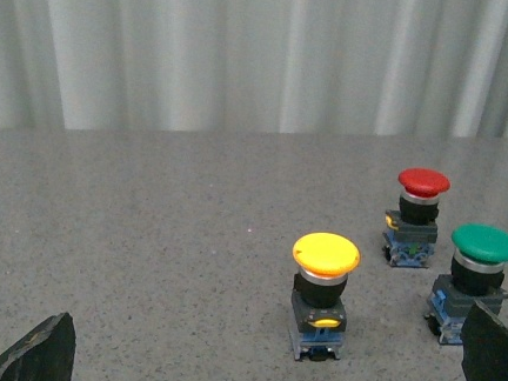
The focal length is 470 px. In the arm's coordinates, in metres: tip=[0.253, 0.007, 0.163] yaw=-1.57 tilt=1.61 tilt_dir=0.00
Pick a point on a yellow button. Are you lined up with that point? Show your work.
Yellow button: at (323, 295)
Going straight down, the gripper lands: below the image
Error right in the image ≈ 0.057 m
Error up in the image ≈ 0.147 m
Image right, in the arm's axes = (cos(yaw), sin(yaw)) = (cos(-1.57), sin(-1.57)) = (0.001, -1.000)
Image up, in the arm's axes = (-sin(yaw), cos(yaw)) = (1.000, 0.001)
Move = error right × image right + error up × image up = 0.057 × (0.001, -1.000) + 0.147 × (1.000, 0.001) = (0.147, -0.057) m
New position = tip + move = (0.253, 0.007) + (0.147, -0.057) = (0.400, -0.050) m
Length of the move = √(0.147² + (-0.057)²) = 0.158 m
Lined up (within 0.02 m)? 0.158 ≥ 0.02, so no
